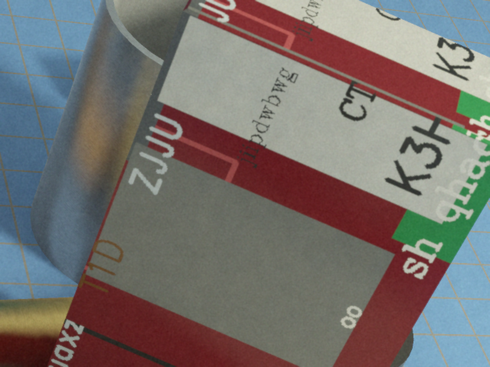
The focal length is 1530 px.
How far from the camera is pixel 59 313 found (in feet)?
1.71

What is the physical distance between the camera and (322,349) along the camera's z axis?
1.412 feet

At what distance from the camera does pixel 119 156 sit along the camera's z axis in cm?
53.4

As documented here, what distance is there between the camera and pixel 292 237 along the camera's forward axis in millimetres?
410

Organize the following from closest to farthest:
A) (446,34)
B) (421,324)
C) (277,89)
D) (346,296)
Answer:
(277,89) → (346,296) → (421,324) → (446,34)

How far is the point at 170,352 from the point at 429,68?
0.381ft

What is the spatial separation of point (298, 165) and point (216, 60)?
0.118 feet

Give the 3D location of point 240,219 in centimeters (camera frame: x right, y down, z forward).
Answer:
(-0.1, 1.0, 41.1)

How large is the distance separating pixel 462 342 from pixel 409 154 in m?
0.25

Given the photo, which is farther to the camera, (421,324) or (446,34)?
(446,34)

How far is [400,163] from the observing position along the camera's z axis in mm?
388

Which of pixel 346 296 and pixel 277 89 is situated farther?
pixel 346 296

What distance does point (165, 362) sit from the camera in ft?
1.47

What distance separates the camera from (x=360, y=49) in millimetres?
390

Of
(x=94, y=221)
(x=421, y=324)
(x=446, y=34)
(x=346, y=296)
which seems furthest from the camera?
(x=446, y=34)

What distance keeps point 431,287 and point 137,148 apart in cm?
8.7

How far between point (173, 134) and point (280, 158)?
0.095ft

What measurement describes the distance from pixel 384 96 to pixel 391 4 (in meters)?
0.43

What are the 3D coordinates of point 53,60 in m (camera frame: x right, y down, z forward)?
(-0.084, -0.054, 0.669)

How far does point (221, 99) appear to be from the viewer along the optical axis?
1.279ft

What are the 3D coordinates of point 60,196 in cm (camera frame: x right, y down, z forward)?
(-6.8, 0.5, 56.1)

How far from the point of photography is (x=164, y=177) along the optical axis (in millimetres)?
408
